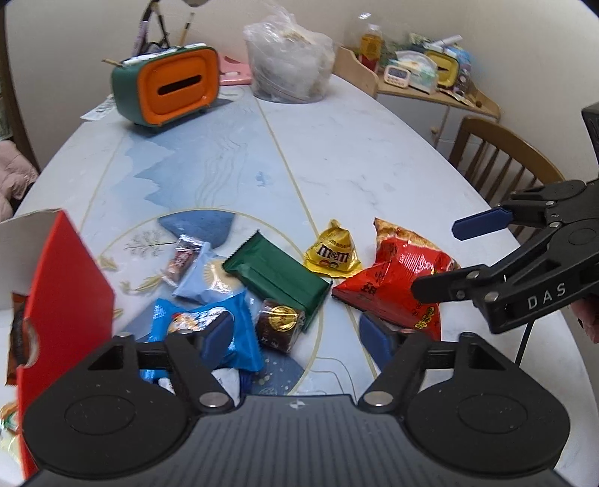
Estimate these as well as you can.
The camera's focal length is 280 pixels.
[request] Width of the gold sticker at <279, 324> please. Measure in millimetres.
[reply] The gold sticker at <279, 324> measures 21 millimetres across.
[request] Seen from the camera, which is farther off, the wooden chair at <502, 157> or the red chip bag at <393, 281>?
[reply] In this photo, of the wooden chair at <502, 157> and the red chip bag at <393, 281>, the more distant one is the wooden chair.
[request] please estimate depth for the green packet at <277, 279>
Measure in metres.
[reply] The camera sees the green packet at <277, 279> at a depth of 0.236 metres.
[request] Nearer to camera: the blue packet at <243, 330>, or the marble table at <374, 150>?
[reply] Depth-wise, of the blue packet at <243, 330> and the marble table at <374, 150>, the nearer is the blue packet.
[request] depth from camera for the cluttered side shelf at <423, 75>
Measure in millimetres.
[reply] In this image, the depth of the cluttered side shelf at <423, 75> is roughly 691 millimetres.
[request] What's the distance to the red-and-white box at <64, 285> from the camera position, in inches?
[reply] Along the camera's viewing axis, the red-and-white box at <64, 285> is 5.5 inches out.
